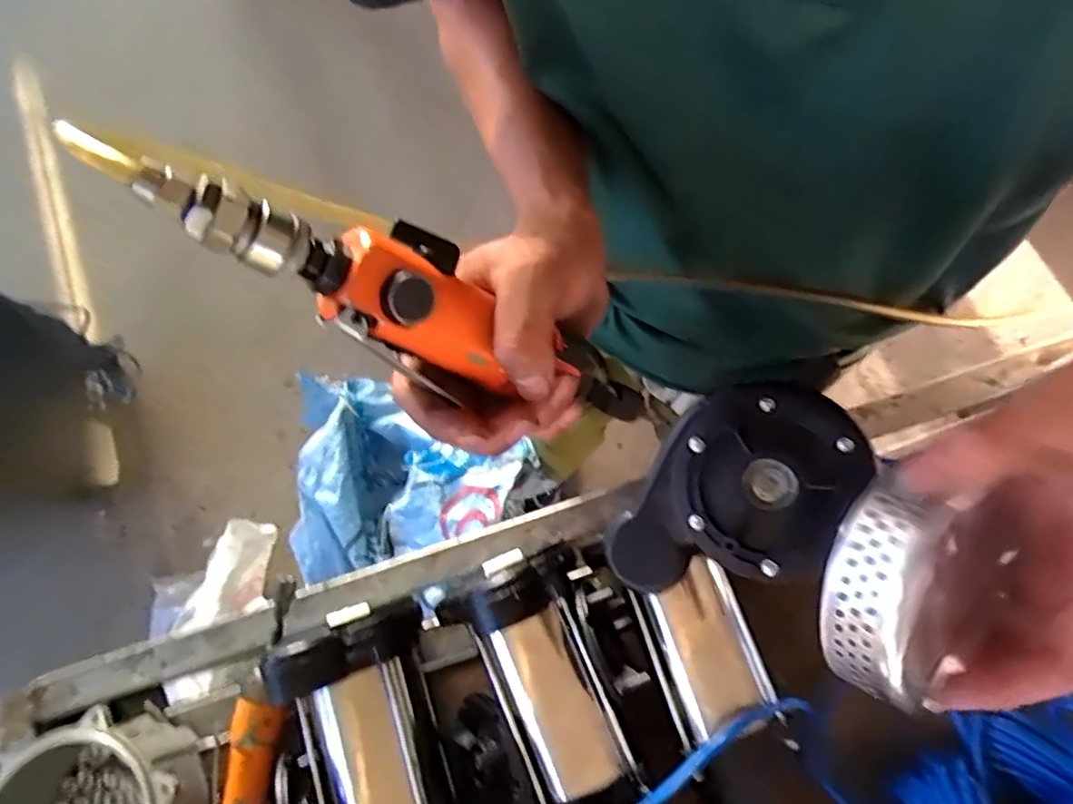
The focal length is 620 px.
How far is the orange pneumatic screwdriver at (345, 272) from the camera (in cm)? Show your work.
Edge pixels: (55, 123), (647, 413)
Physical span across the line of sight: about 26.6 cm
Apparent span = sqrt((647 - 55)^2 + (413 - 123)^2) = 659 px
Distance from the camera = focal length * physical span / apparent span = 620 * 26.6 / 659 = 25.0 cm
